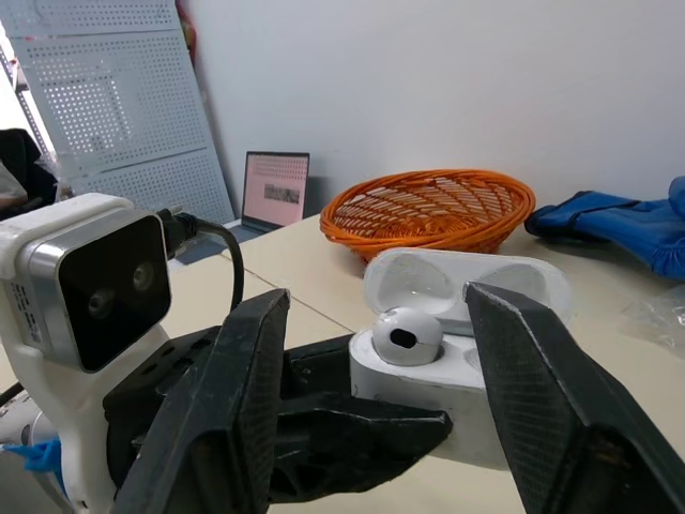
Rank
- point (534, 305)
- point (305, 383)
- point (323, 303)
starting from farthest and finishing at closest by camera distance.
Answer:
1. point (323, 303)
2. point (305, 383)
3. point (534, 305)

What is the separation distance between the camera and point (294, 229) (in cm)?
71.8

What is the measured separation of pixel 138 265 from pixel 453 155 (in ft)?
2.129

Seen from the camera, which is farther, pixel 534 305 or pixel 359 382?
pixel 359 382

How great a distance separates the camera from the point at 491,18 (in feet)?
1.907

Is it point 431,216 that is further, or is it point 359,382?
point 431,216

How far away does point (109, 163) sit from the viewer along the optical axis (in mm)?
1181

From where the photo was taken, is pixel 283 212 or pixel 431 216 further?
pixel 283 212

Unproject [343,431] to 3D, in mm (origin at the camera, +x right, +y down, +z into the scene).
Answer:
(0, 41, 99)

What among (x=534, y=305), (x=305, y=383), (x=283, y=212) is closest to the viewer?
(x=534, y=305)

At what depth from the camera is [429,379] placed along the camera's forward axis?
101 mm

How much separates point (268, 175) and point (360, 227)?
51.9 cm

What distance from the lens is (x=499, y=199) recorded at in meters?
0.588

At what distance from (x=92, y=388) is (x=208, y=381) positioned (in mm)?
97

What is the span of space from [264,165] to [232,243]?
91.9 cm

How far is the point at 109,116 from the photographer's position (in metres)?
1.152

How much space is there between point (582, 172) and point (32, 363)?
2.034 feet

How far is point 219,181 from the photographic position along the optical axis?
1.359m

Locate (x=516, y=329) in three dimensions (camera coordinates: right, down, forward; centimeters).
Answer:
(3.1, 1.2, 7.5)

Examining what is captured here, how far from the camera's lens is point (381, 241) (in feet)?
1.505

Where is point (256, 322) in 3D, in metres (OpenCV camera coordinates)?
(-0.016, 0.012, 0.078)

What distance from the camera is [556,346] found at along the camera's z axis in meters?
0.068
